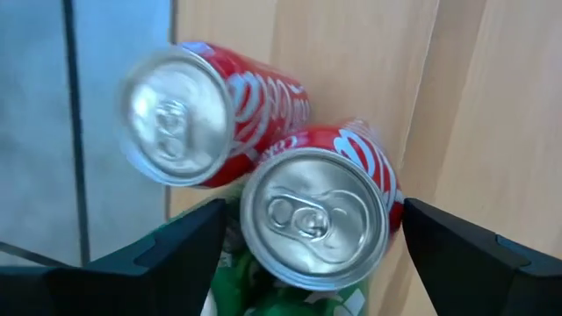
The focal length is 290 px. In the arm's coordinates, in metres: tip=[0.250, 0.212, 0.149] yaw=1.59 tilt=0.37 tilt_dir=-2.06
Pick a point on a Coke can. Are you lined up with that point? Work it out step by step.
Coke can: at (322, 197)
Going straight down, the gripper lands at: (309, 210)
Gap right in the picture ≈ 0.006 m
Gap up in the picture ≈ 0.007 m
Picture right, in the arm's axes = (cos(yaw), sin(yaw)) = (cos(1.59), sin(1.59)) = (-0.019, 1.000)
Picture up, in the arm's axes = (-sin(yaw), cos(yaw)) = (-1.000, -0.019)
Move = gap right * picture right + gap up * picture up = 0.006 * (-0.019, 1.000) + 0.007 * (-1.000, -0.019) = (-0.007, 0.006) m
New position = tip + move = (0.250, 0.212) + (-0.007, 0.006) = (0.243, 0.218) m
Distance to move = sqrt((-0.007)^2 + 0.006^2) = 0.009 m
Lined up (within 0.02 m)? 0.009 < 0.02, so yes
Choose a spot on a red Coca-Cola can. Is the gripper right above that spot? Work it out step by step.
Red Coca-Cola can: at (209, 104)
Going straight down, the gripper lands at: (309, 210)
Gap right in the picture ≈ -0.038 m
Gap up in the picture ≈ 0.041 m
Picture right, in the arm's axes = (cos(yaw), sin(yaw)) = (cos(1.59), sin(1.59)) = (-0.019, 1.000)
Picture up, in the arm's axes = (-sin(yaw), cos(yaw)) = (-1.000, -0.019)
Move = gap right * picture right + gap up * picture up = -0.038 * (-0.019, 1.000) + 0.041 * (-1.000, -0.019) = (-0.040, -0.039) m
New position = tip + move = (0.250, 0.212) + (-0.040, -0.039) = (0.210, 0.173) m
Distance to move = sqrt((-0.040)^2 + (-0.039)^2) = 0.056 m
Lined up (within 0.02 m)? 0.056 >= 0.02, so no
